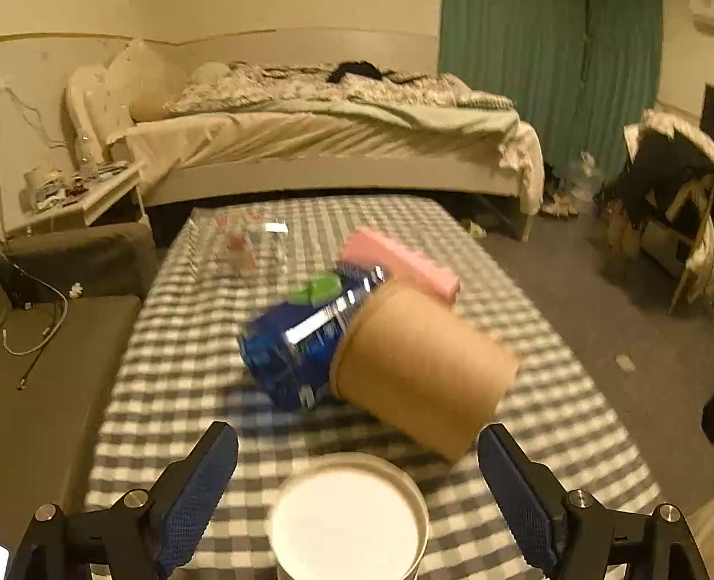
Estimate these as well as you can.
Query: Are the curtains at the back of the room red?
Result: No, the curtains are green.
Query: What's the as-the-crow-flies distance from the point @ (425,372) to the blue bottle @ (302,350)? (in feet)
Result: about 0.2 feet
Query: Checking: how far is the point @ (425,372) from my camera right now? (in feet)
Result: about 0.6 feet
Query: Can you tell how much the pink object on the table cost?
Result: I can't tell what it cost, because a photo doesn't show its price.
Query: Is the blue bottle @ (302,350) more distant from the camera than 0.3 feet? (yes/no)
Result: yes
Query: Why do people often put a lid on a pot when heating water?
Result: A lid traps heat and steam, so the water boils sooner and less energy is wasted.
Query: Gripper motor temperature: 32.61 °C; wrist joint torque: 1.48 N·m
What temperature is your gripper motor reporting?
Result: My gripper motor is reporting 32.61 °C.
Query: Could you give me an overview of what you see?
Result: I see a table with a checked cloth holding a brown cup-shaped container, a blue container, a pink block-like object, a clear item and a round container with a white top. Behind it is a bed with rumpled bedding, with a dark sofa on the left and a chair piled with clothes on the right.
